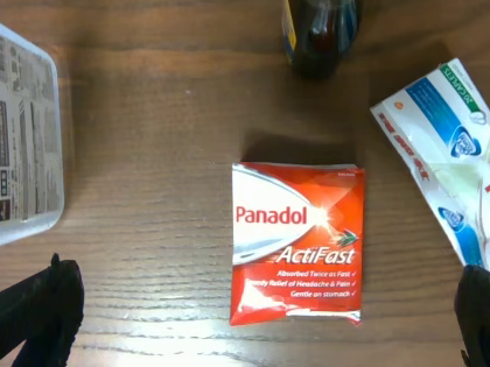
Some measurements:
the red Panadol ActiFast packet located at x=298, y=244 - width = 67 millimetres
the red Panadol ActiFast packet located at x=298, y=244 depth (from camera) = 195 millimetres
